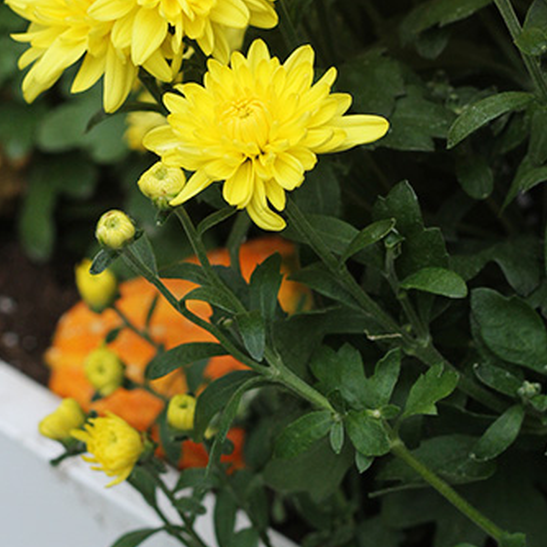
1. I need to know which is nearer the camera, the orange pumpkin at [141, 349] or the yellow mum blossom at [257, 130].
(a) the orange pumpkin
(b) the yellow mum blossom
b
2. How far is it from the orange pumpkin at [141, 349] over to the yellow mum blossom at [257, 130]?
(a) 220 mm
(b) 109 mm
a
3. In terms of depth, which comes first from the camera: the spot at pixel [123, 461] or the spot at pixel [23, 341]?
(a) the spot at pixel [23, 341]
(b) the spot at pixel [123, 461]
b
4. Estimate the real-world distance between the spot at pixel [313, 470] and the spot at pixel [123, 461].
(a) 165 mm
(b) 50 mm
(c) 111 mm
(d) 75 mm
b
